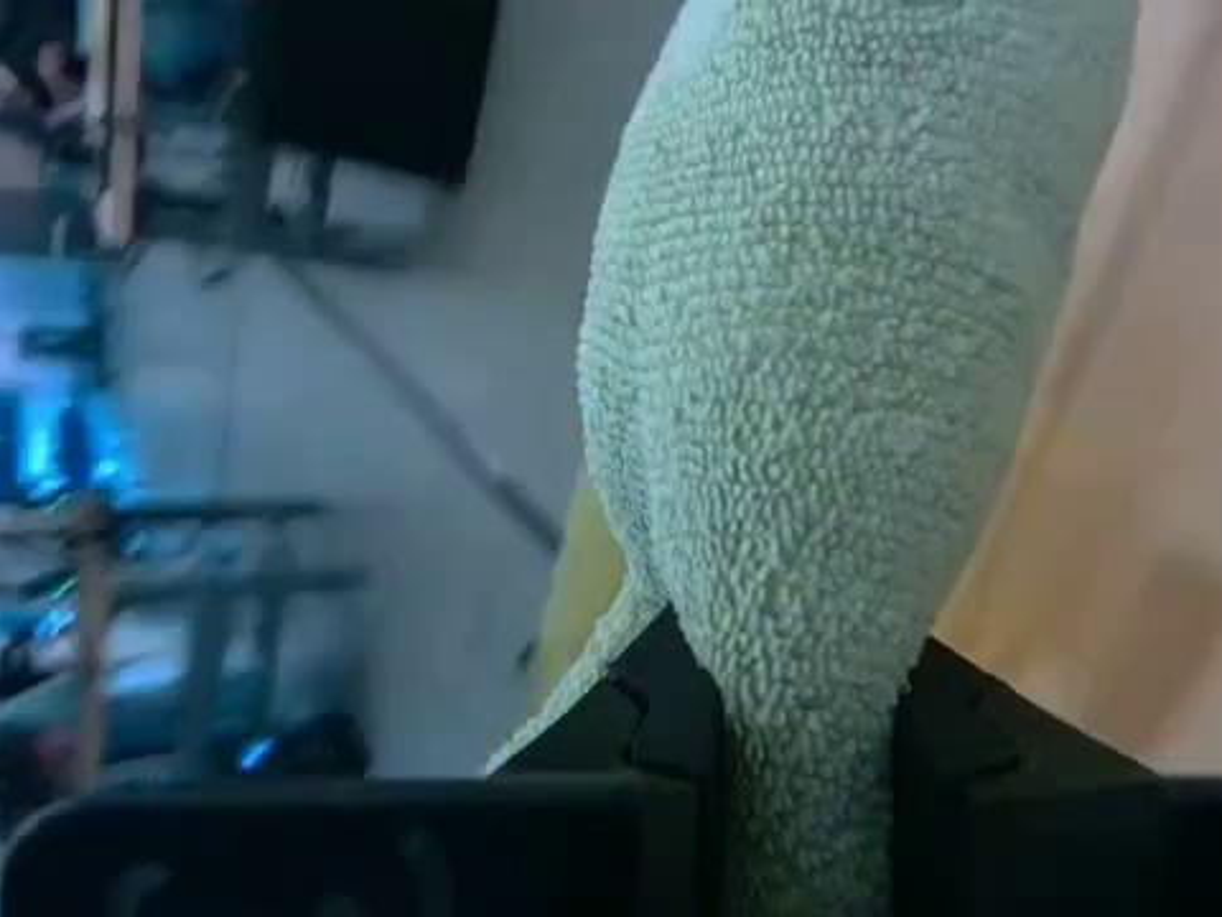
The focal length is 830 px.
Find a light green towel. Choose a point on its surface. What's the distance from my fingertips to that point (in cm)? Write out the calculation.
Where the fingertips would meet: at (773, 610), depth: about 11.0 cm
Light green towel: at (869, 136), depth: about 8.0 cm
Forward = object depth - fingertip depth = 8.0 - 11.0 = -3.0 cm
Right of the fingertips: about 0.7 cm
Down from the fingertips: about -5.1 cm
Distance = sqrt(forward^2 + right^2 + down^2) = sqrt((-3.0)^2 + 0.7^2 + (-5.1)^2) = 6.0 cm
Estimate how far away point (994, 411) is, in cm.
8.5
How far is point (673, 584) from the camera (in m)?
0.084
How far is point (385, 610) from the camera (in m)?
2.925
